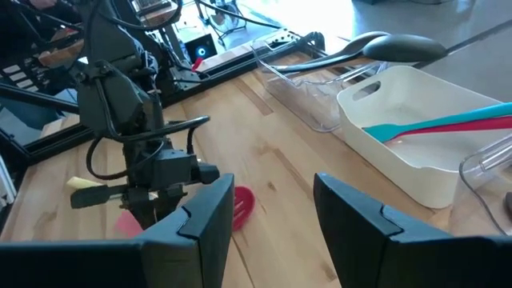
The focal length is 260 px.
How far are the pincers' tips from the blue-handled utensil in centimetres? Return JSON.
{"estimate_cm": 33.4}
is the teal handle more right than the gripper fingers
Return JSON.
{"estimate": true}
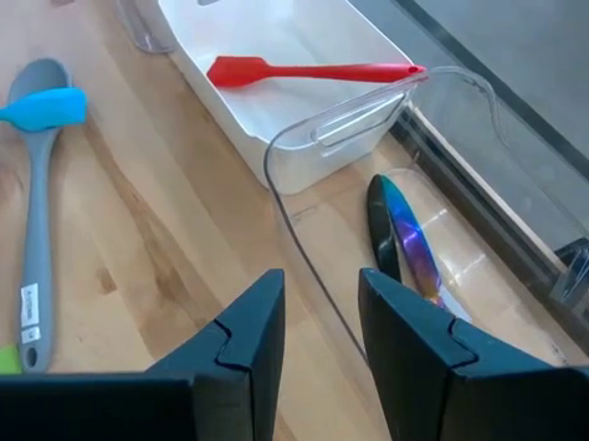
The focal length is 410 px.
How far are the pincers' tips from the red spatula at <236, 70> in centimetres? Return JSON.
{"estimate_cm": 30.8}
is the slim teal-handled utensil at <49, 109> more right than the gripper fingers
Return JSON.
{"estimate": false}
